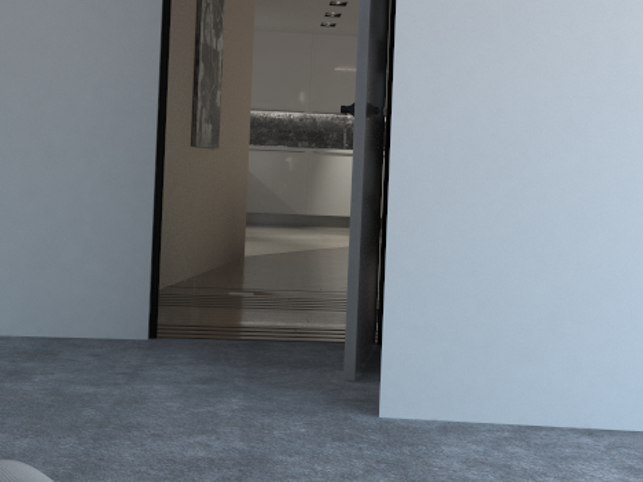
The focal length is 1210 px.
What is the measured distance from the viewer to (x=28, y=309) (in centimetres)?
511

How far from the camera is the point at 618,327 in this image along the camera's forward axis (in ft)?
11.8

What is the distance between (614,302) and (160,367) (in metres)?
1.72

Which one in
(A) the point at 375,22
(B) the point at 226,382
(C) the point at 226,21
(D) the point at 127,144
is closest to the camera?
(B) the point at 226,382

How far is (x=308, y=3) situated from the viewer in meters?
12.8

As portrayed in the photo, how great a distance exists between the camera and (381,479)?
296 cm

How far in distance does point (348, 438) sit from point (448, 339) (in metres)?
0.48

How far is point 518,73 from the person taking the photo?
3.60 meters

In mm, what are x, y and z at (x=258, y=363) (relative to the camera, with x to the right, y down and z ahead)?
(-234, 460, 4635)

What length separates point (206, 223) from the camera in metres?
8.40

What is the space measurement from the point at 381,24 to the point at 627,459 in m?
2.16

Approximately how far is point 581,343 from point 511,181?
1.74ft

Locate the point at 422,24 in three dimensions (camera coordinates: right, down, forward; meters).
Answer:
(0.31, -0.66, 3.62)

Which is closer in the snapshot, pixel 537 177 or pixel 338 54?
pixel 537 177

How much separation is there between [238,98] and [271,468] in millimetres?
6528

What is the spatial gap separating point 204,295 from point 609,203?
145 inches

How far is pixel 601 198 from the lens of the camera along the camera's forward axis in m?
3.59

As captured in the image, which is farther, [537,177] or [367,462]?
[537,177]

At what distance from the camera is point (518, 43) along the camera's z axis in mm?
3593

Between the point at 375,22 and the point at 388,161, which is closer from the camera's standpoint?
the point at 375,22

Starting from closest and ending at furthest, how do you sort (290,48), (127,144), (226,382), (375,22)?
(226,382) < (375,22) < (127,144) < (290,48)

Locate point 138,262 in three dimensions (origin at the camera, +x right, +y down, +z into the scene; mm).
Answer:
(-764, 88, 5119)

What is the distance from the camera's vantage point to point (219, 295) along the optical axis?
694 centimetres
